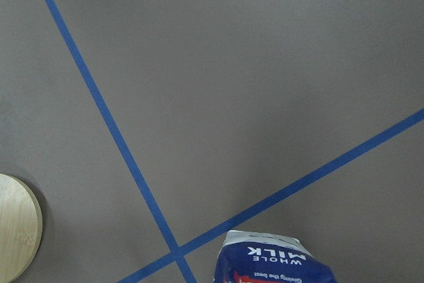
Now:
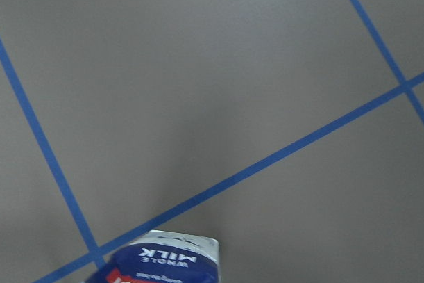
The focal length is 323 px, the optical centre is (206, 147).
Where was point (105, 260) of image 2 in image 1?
[187, 259]
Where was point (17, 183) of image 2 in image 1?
[101, 186]
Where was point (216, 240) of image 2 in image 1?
[298, 240]
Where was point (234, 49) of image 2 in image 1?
[305, 42]
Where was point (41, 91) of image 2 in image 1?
[119, 98]
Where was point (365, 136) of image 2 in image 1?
out of view
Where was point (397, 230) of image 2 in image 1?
out of view
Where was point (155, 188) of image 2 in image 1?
[231, 188]
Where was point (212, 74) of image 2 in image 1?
[283, 70]
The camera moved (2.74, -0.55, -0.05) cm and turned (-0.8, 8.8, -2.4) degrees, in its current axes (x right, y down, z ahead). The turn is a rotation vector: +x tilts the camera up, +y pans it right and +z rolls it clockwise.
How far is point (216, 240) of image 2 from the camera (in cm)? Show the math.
Match in image 1: (298, 240)
Lens distortion: small
Corrected for the turn = (298, 240) rotated by (0.8, -8.8, 2.4) degrees = (242, 235)
Shift in x = 242 - 216 = 26 px
Pixels from centre = 242 - 206 = 36 px
Depth = (focal length * move right - pixels from centre * move ahead) / shift = (323 * 2.74 - 36 * (-0.05)) / 26 = (885.02 - (-1.8)) / 26 = 886.82 / 26 = 34.1 cm
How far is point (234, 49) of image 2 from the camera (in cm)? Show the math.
Match in image 1: (305, 42)
Lens distortion: small
Corrected for the turn = (305, 42) rotated by (0.8, -8.8, 2.4) degrees = (257, 44)
Shift in x = 257 - 234 = 23 px
Pixels from centre = 257 - 206 = 51 px
Depth = (focal length * move right - pixels from centre * move ahead) / shift = (323 * 2.74 - 51 * (-0.05)) / 23 = (885.02 - (-2.55)) / 23 = 887.57 / 23 = 38.6 cm
